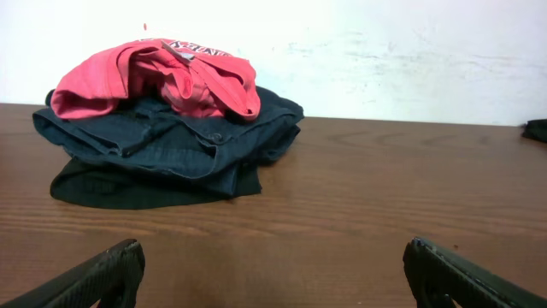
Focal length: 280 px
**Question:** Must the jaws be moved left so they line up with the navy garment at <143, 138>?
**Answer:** Yes

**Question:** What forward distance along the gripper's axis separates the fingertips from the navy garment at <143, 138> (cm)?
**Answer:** 20.2

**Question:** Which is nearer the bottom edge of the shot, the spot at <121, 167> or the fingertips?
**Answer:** The fingertips

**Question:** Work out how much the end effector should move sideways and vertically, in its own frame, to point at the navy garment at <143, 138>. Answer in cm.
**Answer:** left 14.2, down 4.2

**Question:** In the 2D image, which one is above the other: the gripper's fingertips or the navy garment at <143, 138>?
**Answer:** The navy garment at <143, 138>

